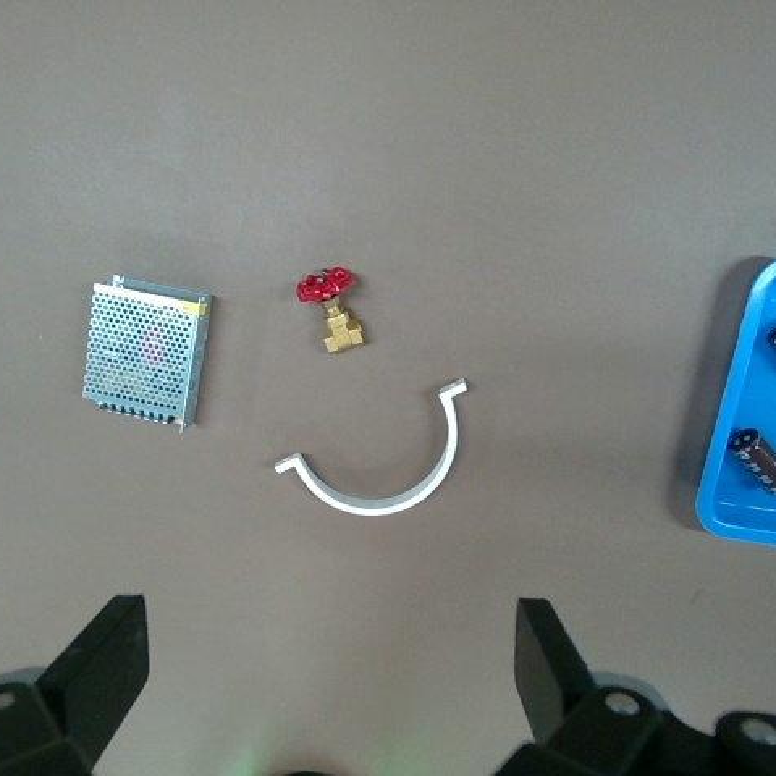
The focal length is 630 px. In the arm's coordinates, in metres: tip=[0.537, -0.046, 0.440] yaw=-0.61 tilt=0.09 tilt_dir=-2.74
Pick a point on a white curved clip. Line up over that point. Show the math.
White curved clip: at (374, 508)
Going straight down, the gripper lands at: (383, 381)
Offset right in the image ≈ -0.011 m
Offset up in the image ≈ -0.121 m
Image right, in the arm's axes = (cos(yaw), sin(yaw)) = (cos(-0.61), sin(-0.61)) = (0.820, -0.573)
Image up, in the arm's axes = (-sin(yaw), cos(yaw)) = (0.573, 0.820)
Move = offset right · image right + offset up · image up = -0.011 · (0.820, -0.573) + (-0.121) · (0.573, 0.820) = (-0.078, -0.093) m
Target = tip + move = (0.537, -0.046) + (-0.078, -0.093) = (0.459, -0.139) m
Distance to move = √((-0.078)² + (-0.093)²) = 0.121 m
Lined up before the move (within 0.02 m)? 0.121 ≥ 0.02, so no
